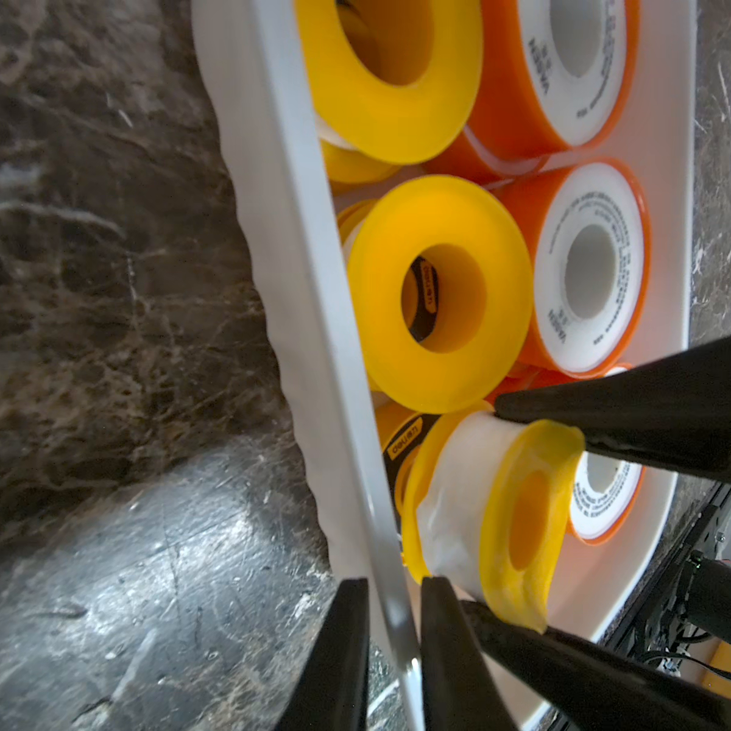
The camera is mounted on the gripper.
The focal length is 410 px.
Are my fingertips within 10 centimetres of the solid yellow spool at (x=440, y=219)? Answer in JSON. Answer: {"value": true}
